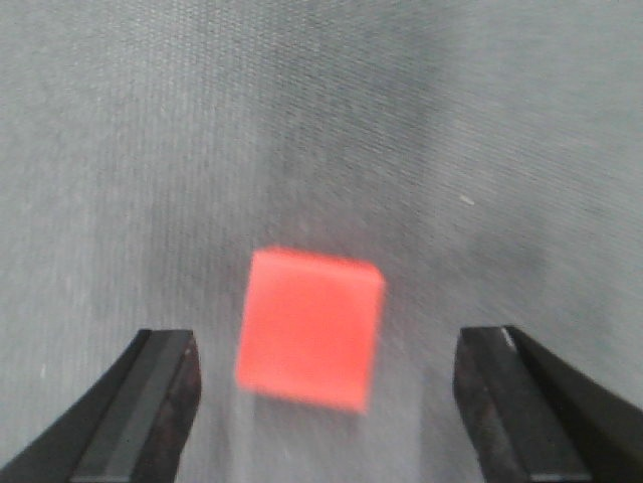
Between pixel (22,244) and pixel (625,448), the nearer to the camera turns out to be pixel (625,448).
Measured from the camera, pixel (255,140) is 158 mm away.
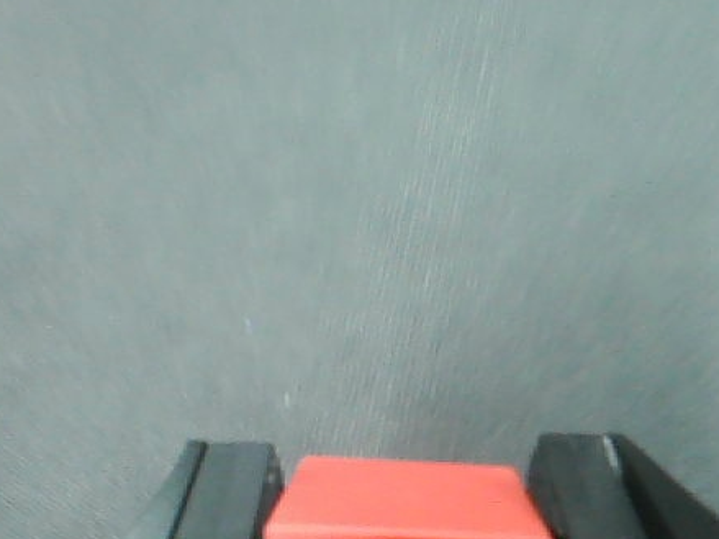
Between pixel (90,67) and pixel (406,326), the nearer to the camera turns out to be pixel (406,326).
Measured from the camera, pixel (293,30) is 352 mm away.
